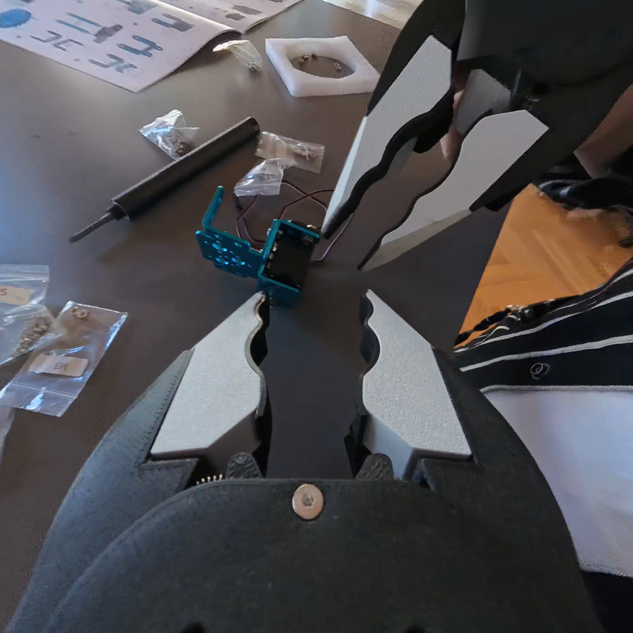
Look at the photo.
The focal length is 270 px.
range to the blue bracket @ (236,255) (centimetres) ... 14.8
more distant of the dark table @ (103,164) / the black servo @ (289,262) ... dark table
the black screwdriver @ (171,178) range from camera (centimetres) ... 21.3
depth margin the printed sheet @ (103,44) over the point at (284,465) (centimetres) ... 17.7
